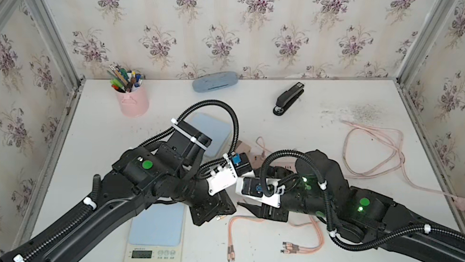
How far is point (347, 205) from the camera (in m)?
0.572
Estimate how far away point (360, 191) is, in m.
0.592
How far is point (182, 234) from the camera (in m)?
0.856
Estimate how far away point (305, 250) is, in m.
0.851
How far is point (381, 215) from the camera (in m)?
0.534
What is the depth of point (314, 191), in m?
0.565
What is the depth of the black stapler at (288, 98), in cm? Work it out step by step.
True span ≈ 14.9 cm
Endpoints: (272, 112), (304, 83)
Span in pixels = √((304 − 272)² + (112 − 83)²) = 43 px
Focal length ≈ 350 px
Distance from the camera = focal length × true span ÷ span in pixels = 350 × 14.9 ÷ 43 = 121.3 cm
